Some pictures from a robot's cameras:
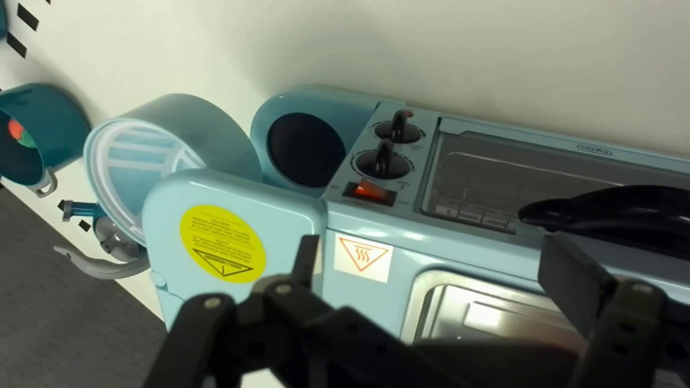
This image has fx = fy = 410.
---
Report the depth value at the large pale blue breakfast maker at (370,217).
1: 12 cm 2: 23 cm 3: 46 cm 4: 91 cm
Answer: 2
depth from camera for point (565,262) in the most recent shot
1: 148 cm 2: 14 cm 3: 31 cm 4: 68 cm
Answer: 2
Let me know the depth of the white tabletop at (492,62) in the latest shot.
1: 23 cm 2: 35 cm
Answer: 2
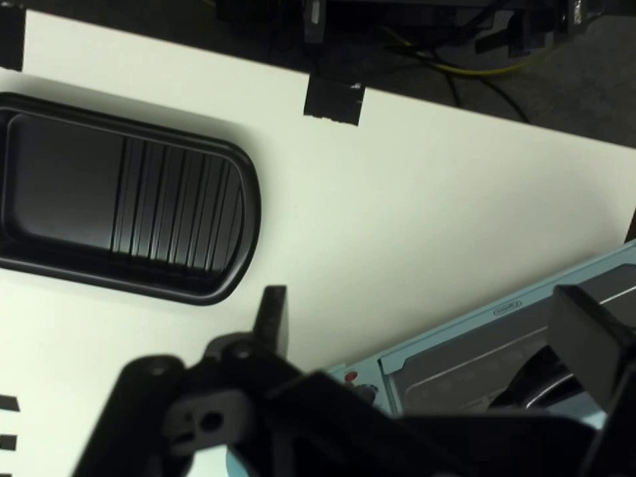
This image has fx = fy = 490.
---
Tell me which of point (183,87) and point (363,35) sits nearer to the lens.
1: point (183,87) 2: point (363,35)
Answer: 1
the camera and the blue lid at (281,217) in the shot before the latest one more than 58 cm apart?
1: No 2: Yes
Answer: 1
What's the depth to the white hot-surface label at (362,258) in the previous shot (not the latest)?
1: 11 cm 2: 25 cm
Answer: 2
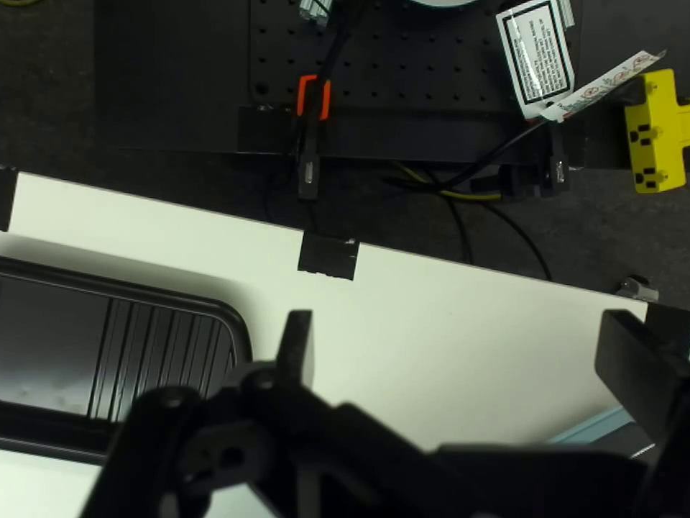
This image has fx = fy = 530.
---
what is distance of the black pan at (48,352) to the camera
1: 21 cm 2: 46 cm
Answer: 2
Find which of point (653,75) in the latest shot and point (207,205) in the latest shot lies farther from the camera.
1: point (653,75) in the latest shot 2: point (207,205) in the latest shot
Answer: 2
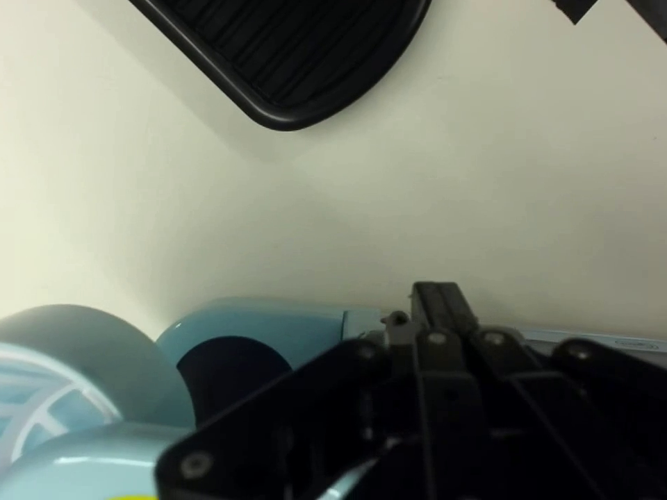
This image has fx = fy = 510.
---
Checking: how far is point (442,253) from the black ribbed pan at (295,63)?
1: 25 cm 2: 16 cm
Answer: 2
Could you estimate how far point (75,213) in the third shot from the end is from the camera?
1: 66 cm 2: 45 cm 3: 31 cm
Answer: 2
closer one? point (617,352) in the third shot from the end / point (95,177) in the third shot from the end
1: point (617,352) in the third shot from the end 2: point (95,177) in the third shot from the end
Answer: 1
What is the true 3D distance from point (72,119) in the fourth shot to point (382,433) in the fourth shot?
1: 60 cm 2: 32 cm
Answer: 2
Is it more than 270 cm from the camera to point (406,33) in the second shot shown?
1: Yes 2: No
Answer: 2
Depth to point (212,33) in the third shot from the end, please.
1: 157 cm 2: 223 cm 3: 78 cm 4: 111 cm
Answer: 4
